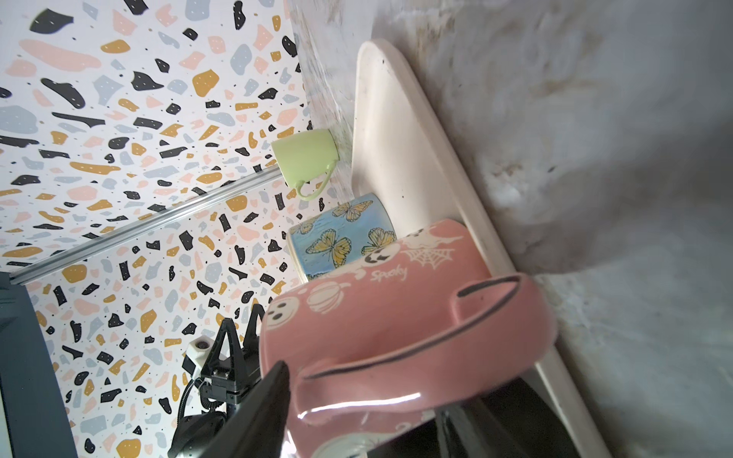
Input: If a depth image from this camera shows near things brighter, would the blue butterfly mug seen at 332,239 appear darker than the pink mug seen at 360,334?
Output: Yes
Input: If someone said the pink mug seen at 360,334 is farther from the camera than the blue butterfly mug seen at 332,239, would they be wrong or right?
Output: Wrong
